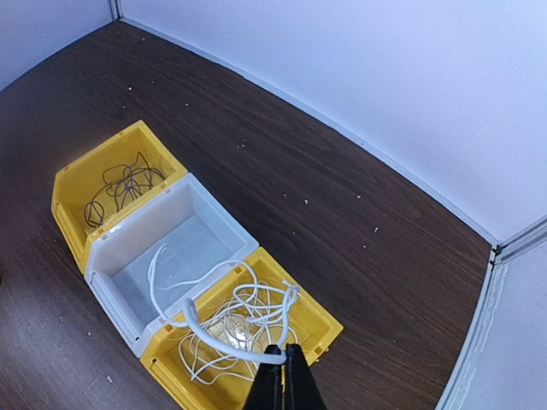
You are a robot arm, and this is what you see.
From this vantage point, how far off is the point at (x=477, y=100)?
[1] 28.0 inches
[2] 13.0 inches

2

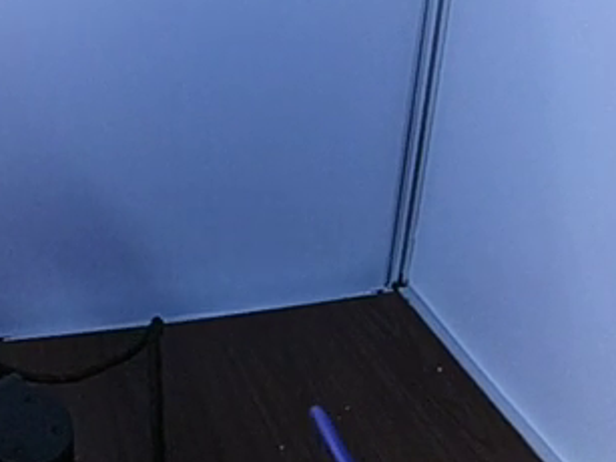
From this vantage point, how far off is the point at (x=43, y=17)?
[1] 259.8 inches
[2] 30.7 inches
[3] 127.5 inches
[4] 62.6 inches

2

